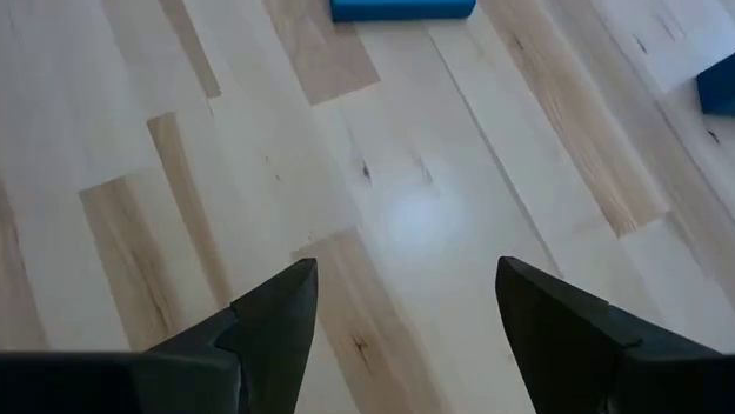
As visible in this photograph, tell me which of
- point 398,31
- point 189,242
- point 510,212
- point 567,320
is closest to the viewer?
point 567,320

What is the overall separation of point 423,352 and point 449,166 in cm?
10.4

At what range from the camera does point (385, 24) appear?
241mm

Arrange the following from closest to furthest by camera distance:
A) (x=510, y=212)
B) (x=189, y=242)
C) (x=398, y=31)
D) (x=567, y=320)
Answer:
(x=567, y=320), (x=189, y=242), (x=510, y=212), (x=398, y=31)

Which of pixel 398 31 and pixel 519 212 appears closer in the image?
pixel 519 212

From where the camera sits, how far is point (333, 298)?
196 mm

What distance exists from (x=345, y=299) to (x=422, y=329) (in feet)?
0.143

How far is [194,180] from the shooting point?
0.667 ft

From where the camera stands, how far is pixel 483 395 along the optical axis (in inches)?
7.58

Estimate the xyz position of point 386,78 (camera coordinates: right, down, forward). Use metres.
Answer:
(0.011, -0.078, 0.231)

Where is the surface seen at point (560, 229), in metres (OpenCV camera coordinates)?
(0.112, 0.013, 0.220)

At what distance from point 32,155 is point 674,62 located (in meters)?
0.397

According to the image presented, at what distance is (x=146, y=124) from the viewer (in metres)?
0.208

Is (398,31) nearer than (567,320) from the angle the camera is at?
No

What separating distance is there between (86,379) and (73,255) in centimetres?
19.4

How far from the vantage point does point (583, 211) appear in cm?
22.4

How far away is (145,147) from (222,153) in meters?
0.041

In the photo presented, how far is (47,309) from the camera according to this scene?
18.0 centimetres

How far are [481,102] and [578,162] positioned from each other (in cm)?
7.0

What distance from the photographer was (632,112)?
245 mm

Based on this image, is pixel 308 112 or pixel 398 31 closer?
pixel 308 112

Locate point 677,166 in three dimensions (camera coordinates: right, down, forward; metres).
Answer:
(0.198, -0.026, 0.239)

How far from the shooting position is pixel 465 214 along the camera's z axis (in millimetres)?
216
